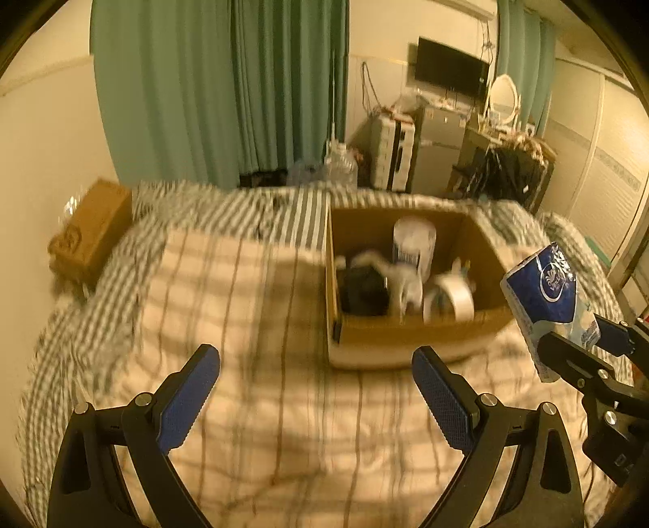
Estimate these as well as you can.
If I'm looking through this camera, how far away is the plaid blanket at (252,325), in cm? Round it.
~32cm.
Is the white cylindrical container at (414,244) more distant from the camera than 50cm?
No.
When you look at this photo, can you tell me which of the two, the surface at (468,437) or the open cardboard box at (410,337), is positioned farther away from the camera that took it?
The open cardboard box at (410,337).
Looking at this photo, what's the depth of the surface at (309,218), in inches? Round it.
~17in.
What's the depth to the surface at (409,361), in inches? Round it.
~10in.
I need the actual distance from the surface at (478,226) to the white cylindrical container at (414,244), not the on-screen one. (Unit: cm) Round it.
~10cm.
